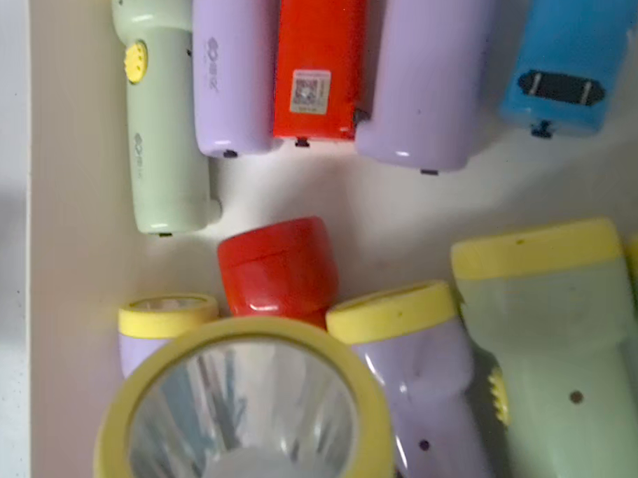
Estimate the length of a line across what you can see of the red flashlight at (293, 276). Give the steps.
Physical size ≈ 4.5 cm
Edge pixels: (225, 293), (335, 267)
Size in pixels = √((335 − 225)² + (293 − 267)²) = 113 px
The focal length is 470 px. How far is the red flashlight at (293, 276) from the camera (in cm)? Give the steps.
Distance from the camera = focal length × physical size / size in pixels = 470 × 4.5 / 113 = 18.7 cm
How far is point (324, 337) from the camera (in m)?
0.083
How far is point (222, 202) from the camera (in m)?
0.236
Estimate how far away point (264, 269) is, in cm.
18.1
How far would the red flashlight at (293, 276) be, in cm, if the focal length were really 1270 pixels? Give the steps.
Distance from the camera = focal length × physical size / size in pixels = 1270 × 4.5 / 113 = 50.6 cm
